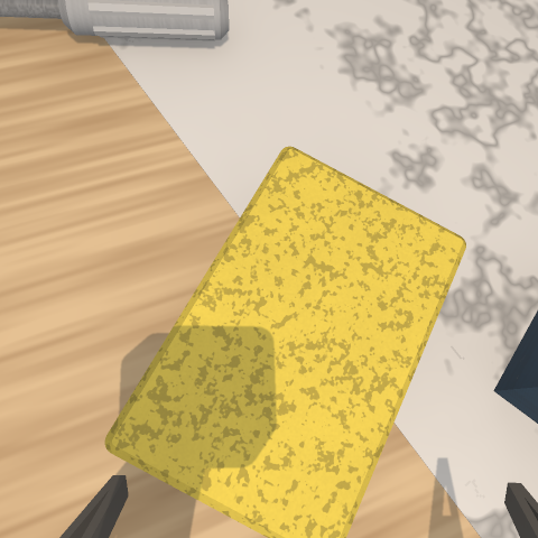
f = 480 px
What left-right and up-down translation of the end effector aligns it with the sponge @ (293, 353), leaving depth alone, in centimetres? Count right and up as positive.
[-0.6, 2.2]
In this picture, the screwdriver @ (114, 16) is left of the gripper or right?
left
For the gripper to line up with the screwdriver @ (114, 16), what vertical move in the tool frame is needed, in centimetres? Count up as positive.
10.9
